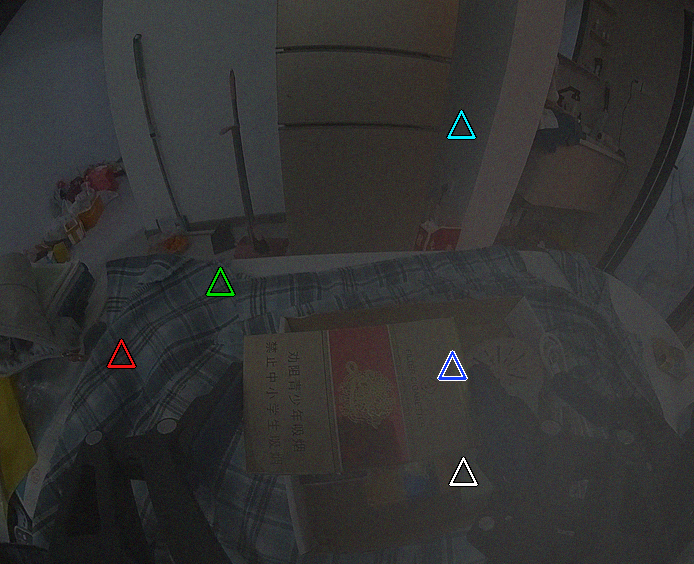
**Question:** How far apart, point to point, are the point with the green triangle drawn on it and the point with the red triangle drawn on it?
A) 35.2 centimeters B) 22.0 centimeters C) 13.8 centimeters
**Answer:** C) 13.8 centimeters

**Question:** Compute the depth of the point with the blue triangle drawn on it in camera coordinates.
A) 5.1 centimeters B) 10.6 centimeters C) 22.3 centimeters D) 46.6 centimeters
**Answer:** B) 10.6 centimeters

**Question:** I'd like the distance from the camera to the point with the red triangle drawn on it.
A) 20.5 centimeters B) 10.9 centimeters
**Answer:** A) 20.5 centimeters

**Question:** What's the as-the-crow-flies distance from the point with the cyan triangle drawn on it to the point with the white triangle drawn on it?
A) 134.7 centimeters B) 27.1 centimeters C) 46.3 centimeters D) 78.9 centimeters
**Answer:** A) 134.7 centimeters

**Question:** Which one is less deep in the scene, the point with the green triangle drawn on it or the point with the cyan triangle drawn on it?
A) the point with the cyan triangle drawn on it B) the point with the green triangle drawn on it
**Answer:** B) the point with the green triangle drawn on it

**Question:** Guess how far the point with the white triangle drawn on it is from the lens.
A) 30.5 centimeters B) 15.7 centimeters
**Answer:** B) 15.7 centimeters

